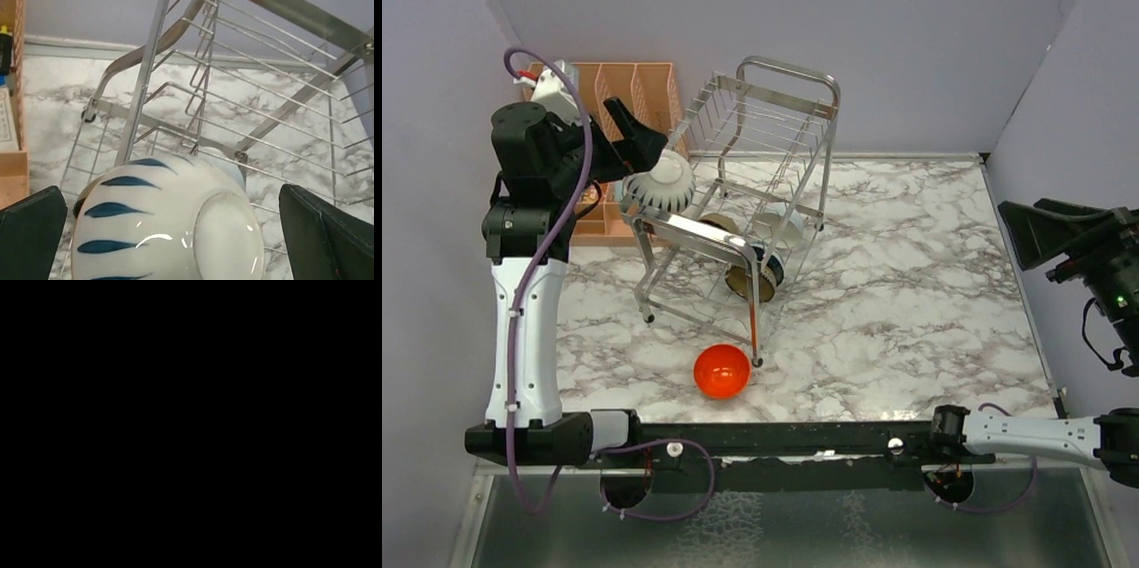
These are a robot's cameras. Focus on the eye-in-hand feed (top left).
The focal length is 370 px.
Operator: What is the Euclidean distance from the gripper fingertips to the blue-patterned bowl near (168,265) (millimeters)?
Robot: 31
